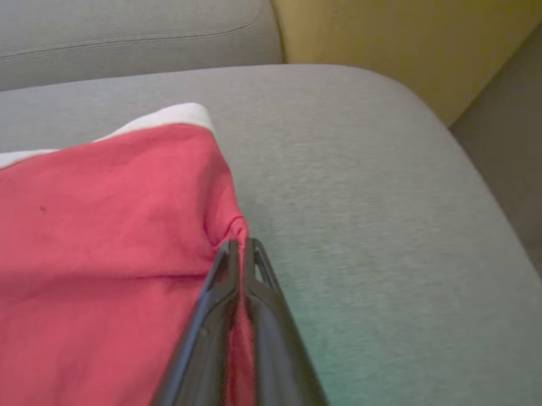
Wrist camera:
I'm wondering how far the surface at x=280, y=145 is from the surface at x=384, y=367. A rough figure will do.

15 cm

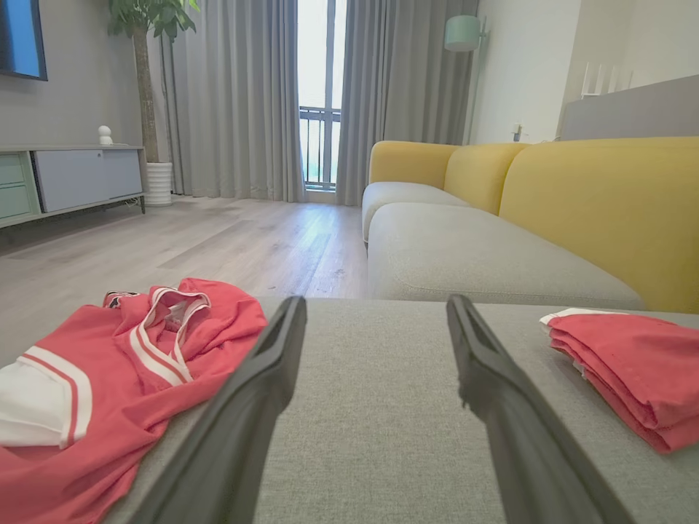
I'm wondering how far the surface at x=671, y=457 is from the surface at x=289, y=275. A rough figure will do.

157 cm

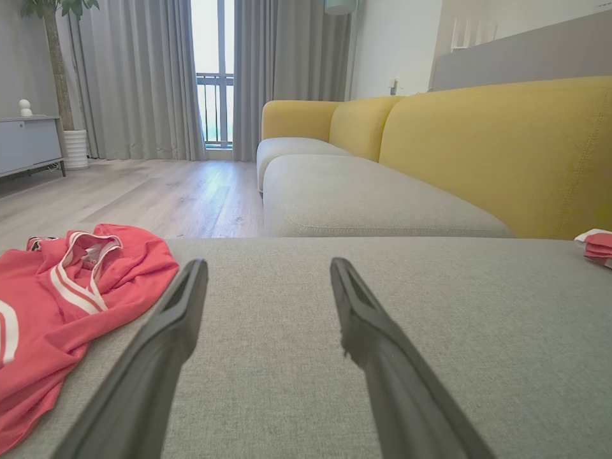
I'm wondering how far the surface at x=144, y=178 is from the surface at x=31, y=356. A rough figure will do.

272 cm

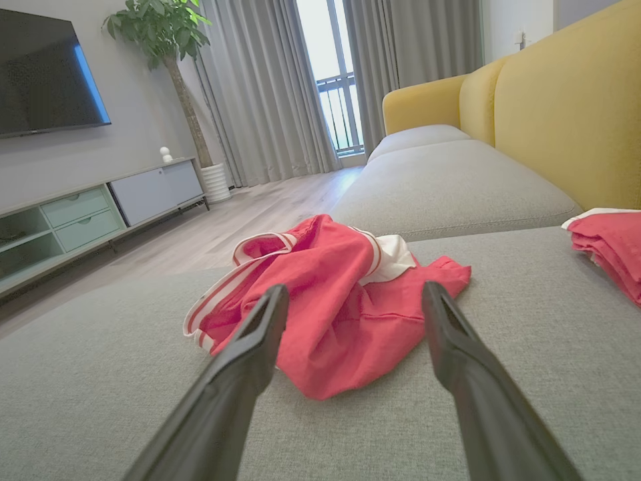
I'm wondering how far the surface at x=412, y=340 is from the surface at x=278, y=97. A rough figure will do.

400 cm

